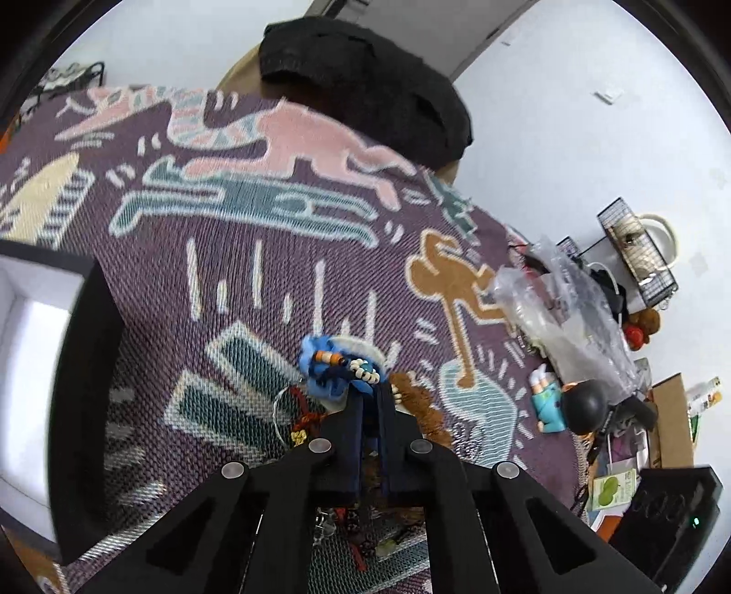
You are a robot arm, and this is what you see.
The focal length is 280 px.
Point [606, 288] is at a depth of 33.0 centimetres.
Point [260, 543] lies at roughly 4.2 centimetres from the camera.
From the viewpoint of this photo, point [398, 311] is 22.7 centimetres away.
The camera's distance to point [435, 83] is greater than its distance to point [146, 195] by 26.6 centimetres.
The actual distance between point [260, 543] and point [479, 433] is close to 21.2 centimetres.
Measured point to point, point [606, 288] and point [146, 195] are 58.0 centimetres apart.
The range from the camera to point [360, 241] is 24.0 centimetres.
Along the camera's viewing axis, point [479, 433] is 21.2 centimetres out.
